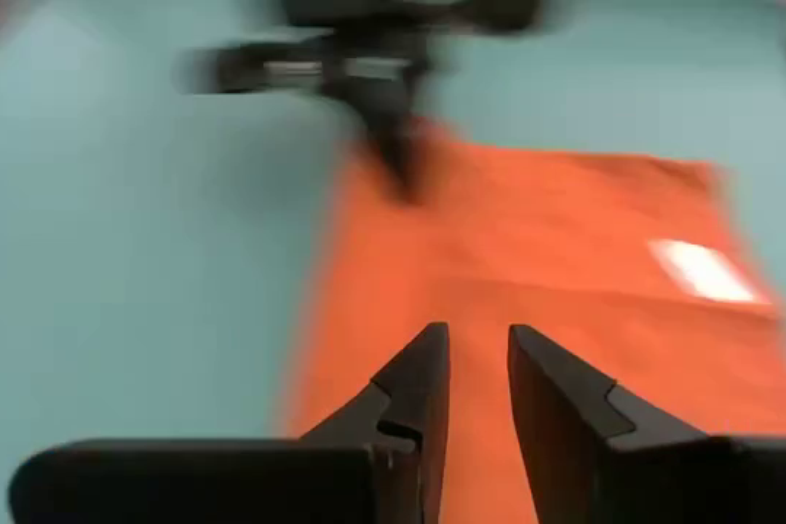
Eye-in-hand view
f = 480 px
Q1. Before grasping the small white tag located at (699, 268), should you move the gripper right? (yes/no)
A1. yes

Q2. What's the distance from my viewpoint to the small white tag located at (699, 268)? Tell me briefly.
A2. About 30.8 cm from the camera.

